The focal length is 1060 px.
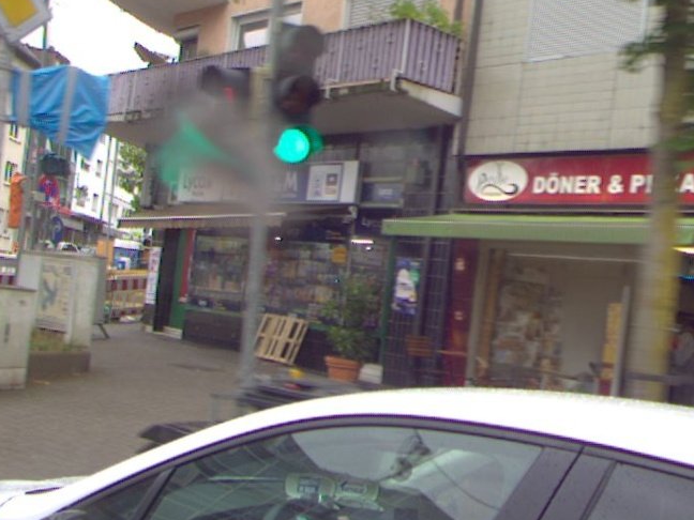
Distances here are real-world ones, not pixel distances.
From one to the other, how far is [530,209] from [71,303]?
21.1ft

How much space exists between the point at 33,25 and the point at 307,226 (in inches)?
463

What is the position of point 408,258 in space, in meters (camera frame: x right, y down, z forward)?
(1.02, -0.01, 16.83)

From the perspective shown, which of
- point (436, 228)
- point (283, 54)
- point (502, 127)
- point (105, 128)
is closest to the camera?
point (283, 54)

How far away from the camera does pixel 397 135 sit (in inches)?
683

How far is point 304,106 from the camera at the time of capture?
6.51 m

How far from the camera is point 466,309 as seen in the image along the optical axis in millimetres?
15926

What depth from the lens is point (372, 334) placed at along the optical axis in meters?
15.5

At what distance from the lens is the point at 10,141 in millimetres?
71586

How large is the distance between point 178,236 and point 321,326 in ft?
19.7

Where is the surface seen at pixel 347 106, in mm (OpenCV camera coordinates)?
(59, -2246, 16448)

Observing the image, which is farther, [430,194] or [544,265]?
[430,194]

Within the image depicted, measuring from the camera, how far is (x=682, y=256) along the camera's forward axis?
15.9ft

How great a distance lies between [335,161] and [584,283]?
4.77 metres

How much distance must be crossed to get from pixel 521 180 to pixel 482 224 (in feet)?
6.41

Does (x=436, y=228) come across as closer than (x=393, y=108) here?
Yes

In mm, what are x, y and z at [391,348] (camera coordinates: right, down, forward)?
(735, 1371, 16918)

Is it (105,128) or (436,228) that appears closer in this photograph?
(105,128)

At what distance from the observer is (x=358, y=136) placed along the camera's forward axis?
18.2 meters

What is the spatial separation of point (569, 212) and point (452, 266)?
2.52m

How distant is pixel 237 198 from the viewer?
20760 mm

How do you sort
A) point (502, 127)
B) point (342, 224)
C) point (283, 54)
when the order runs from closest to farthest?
point (283, 54), point (502, 127), point (342, 224)

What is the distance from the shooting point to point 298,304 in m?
21.1
